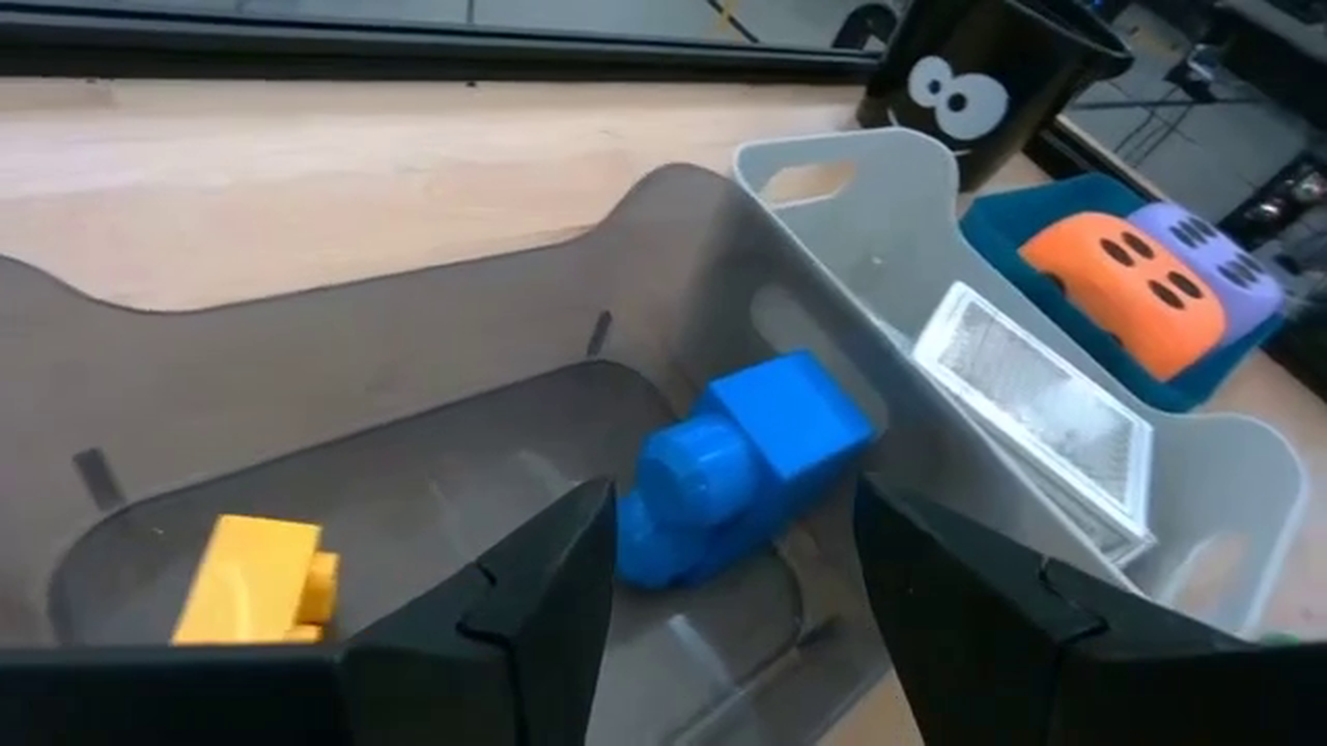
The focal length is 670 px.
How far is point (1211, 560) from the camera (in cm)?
20.7
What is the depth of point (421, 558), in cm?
18.9
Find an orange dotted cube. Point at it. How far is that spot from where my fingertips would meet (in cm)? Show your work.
Where the fingertips would meet: at (731, 498), depth ≈ 11.0 cm
Orange dotted cube: at (1131, 287), depth ≈ 27.5 cm
Ahead = object depth - fingertip depth = 27.5 - 11.0 = 16.5 cm
Right of the fingertips ≈ 18.1 cm
Down from the fingertips ≈ -5.8 cm
Distance = √(ahead² + right² + down²) = √(16.5² + 18.1² + (-5.8)²) = 25.2 cm
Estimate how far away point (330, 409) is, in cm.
20.2
